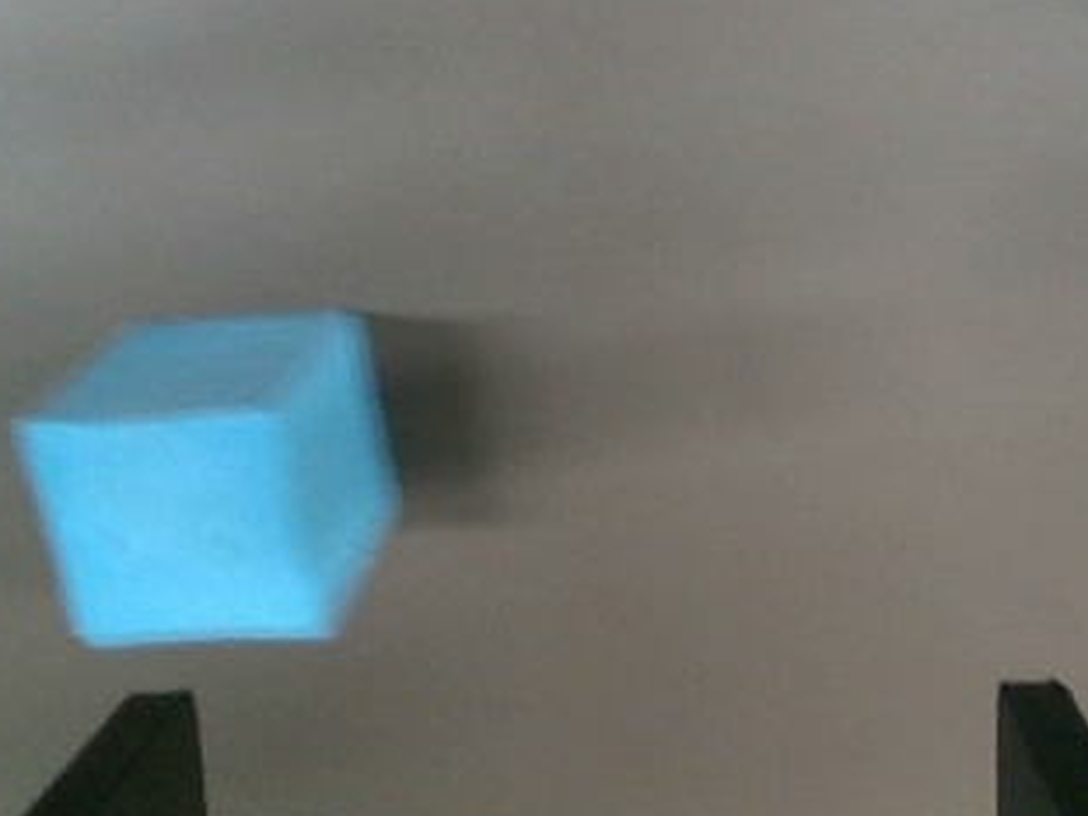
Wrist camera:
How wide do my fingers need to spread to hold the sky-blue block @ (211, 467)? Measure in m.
Best guess: 0.088m.

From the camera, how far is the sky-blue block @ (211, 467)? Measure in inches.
11.9in or so.

